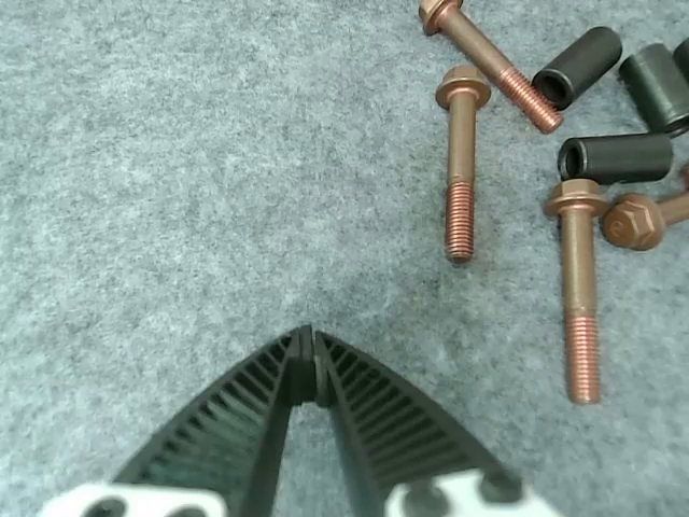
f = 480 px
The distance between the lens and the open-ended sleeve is 17.2 centimeters.
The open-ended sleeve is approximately 1.6 centimeters in width.
